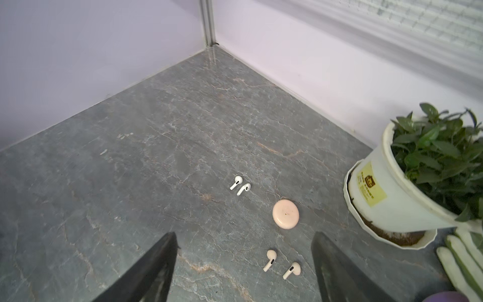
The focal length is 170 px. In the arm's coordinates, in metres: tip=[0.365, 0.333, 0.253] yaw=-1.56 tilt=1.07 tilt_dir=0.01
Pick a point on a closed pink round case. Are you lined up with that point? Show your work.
Closed pink round case: pixel (285, 214)
Going straight down, the gripper lands at: (242, 261)
Error right in the picture ≈ 0.081 m
Error up in the picture ≈ 0.068 m
Picture right, in the arm's axes = (cos(yaw), sin(yaw)) = (cos(-1.56), sin(-1.56)) = (0.011, -1.000)
Picture up, in the arm's axes = (-sin(yaw), cos(yaw)) = (1.000, 0.011)
Move = error right × picture right + error up × picture up = 0.081 × (0.011, -1.000) + 0.068 × (1.000, 0.011) = (0.069, -0.080) m
Target = tip + move = (0.365, 0.333) + (0.069, -0.080) = (0.434, 0.253) m
Distance to move = √(0.069² + (-0.080)²) = 0.106 m
Lined up (within 0.02 m)? 0.106 ≥ 0.02, so no
